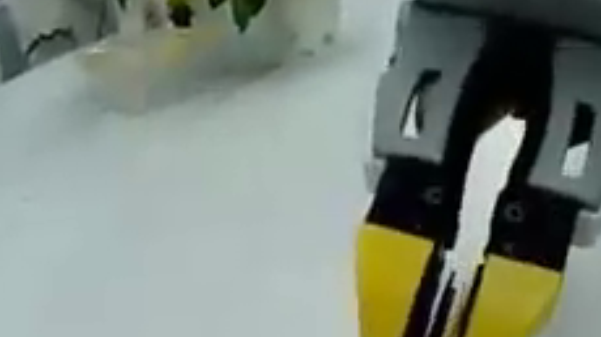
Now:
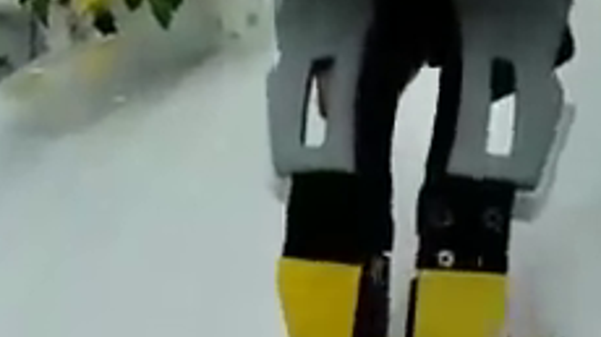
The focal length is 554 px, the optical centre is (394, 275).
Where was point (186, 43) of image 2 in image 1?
[259, 50]
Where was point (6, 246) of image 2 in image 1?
[57, 210]
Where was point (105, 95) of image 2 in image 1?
[174, 84]
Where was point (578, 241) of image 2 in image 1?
out of view
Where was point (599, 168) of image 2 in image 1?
out of view
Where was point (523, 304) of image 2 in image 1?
out of view
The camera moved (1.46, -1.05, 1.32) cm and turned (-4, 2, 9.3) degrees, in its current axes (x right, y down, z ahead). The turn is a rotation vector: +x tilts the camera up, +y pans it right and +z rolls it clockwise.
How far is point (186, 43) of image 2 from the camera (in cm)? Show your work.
Same point in image 1: (259, 50)
Lens distortion: too large to triangulate
Depth by eye ≈ 59.0 cm
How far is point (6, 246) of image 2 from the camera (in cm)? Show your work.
Same point in image 1: (57, 210)
Lens distortion: too large to triangulate
Depth by eye ≈ 35.2 cm
